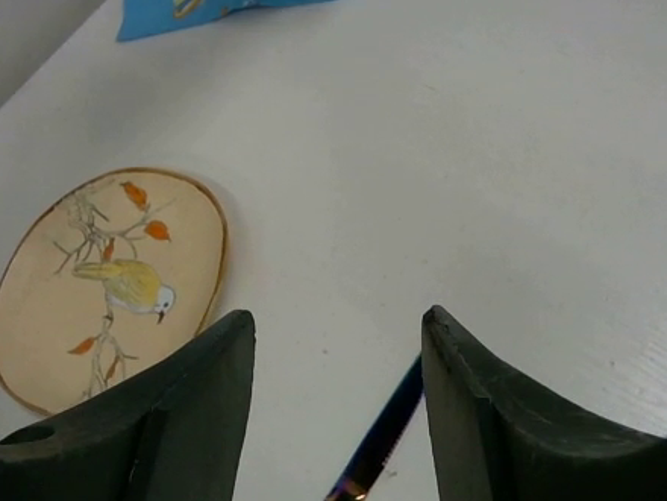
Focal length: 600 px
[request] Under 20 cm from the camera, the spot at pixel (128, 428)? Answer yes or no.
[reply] yes
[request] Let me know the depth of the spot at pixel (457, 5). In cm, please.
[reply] 48.0 cm
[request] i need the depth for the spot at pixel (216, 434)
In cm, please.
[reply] 11.0 cm
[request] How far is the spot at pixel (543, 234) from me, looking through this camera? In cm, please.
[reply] 37.4 cm
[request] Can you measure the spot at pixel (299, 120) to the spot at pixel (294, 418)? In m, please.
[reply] 0.234 m
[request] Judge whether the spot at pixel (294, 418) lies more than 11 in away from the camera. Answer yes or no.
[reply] yes
